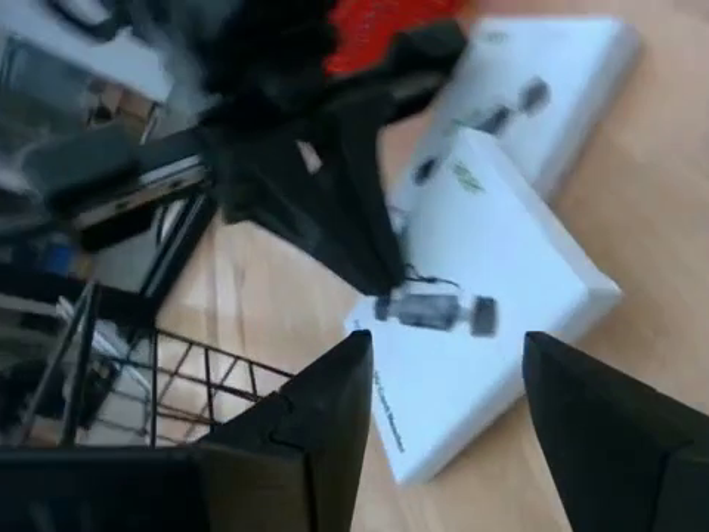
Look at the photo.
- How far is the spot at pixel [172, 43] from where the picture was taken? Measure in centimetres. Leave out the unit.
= 18.5
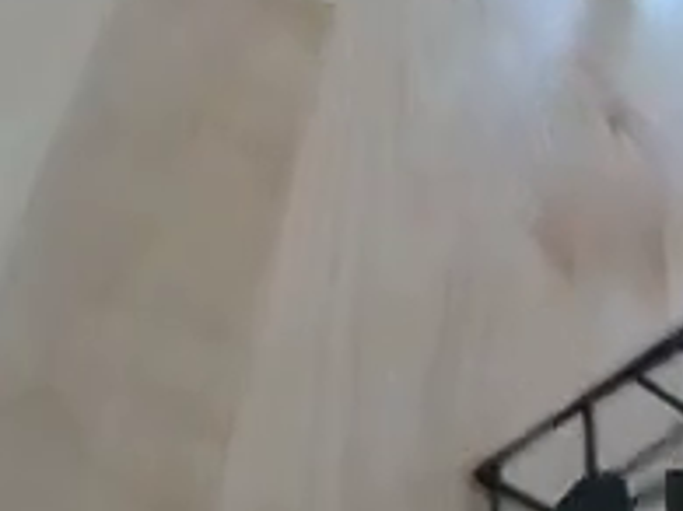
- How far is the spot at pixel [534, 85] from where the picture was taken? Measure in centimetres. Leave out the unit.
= 34.1
